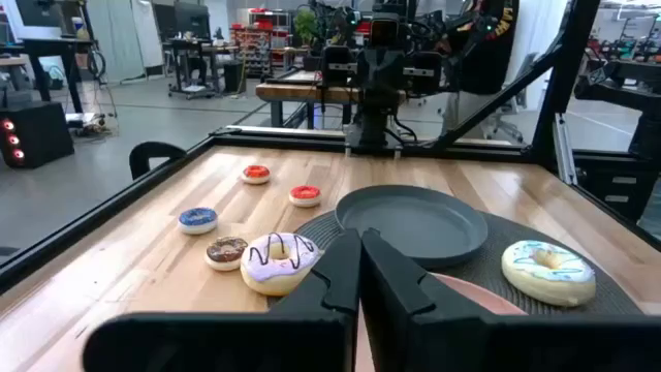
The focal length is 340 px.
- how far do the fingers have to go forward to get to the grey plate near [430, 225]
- 31.9 cm
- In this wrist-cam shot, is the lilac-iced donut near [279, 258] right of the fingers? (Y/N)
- N
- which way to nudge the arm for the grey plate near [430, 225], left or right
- right
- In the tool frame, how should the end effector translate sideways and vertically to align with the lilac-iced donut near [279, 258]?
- 6.6 cm left, 12.9 cm down
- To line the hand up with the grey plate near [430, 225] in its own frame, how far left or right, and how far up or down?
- 12.2 cm right, 14.9 cm down
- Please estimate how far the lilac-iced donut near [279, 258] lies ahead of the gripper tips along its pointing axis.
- 20.2 cm
